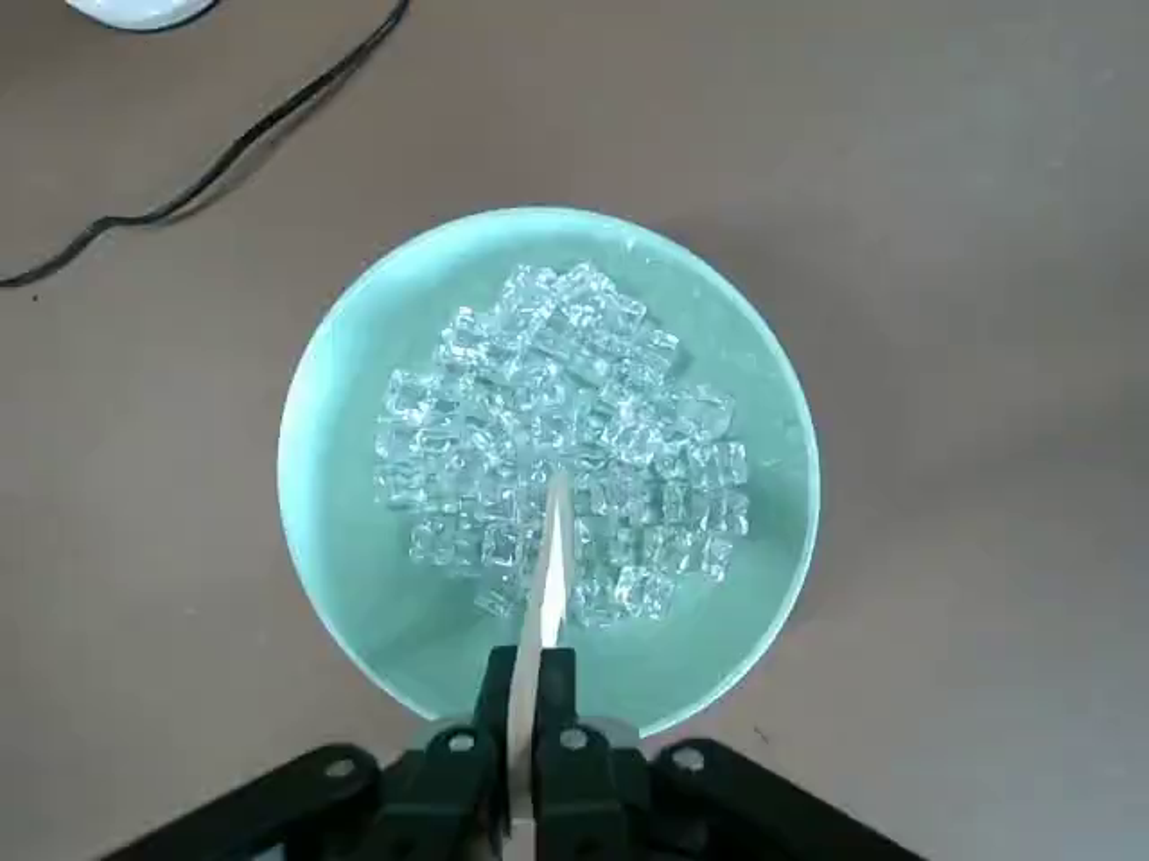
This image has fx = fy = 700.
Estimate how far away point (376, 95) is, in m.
0.340
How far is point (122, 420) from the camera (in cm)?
38.1
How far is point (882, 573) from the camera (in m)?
0.329
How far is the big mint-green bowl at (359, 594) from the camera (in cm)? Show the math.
True span ~ 19.7 cm
Edge pixels: (278, 448), (819, 489)
Apparent span = sqrt((819 - 278)**2 + (489 - 448)**2) = 543 px
Depth = focal length * true span / apparent span = 700 * 19.7 / 543 = 25.4 cm
